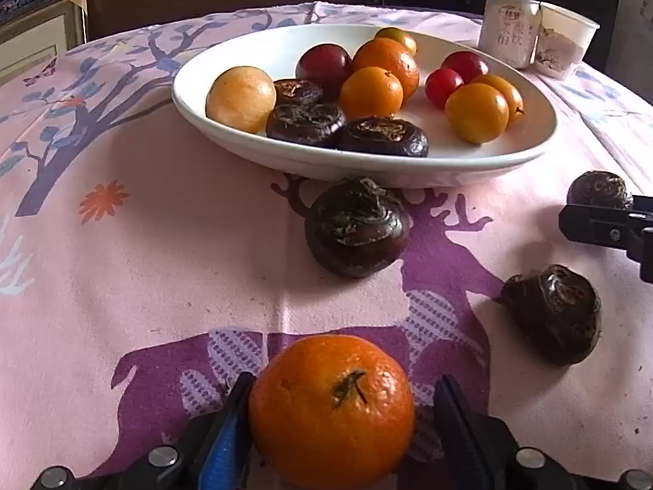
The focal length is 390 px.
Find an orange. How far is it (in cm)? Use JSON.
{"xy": [332, 411], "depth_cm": 9.0}
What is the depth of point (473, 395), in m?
0.128
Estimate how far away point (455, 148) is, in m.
0.213
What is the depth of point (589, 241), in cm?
16.4
